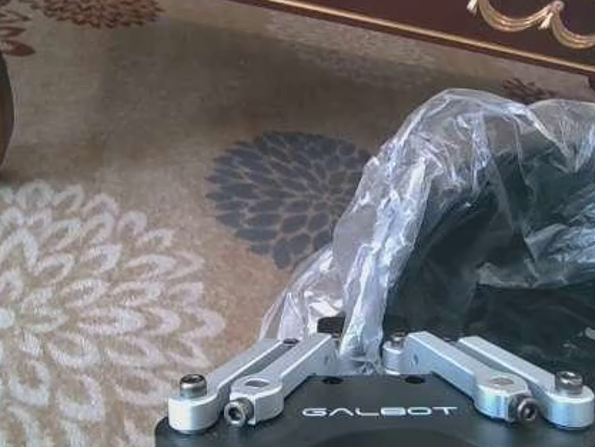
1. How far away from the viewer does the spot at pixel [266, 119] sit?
Depth: 102.2 cm.
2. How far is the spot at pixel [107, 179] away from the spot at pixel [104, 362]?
Just about 29.7 cm.
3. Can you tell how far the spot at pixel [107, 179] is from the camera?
It's about 79.4 cm away.
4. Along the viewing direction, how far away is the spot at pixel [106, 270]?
Estimated at 67.4 cm.
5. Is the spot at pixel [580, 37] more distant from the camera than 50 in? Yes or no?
no
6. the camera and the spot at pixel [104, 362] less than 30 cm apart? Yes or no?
no
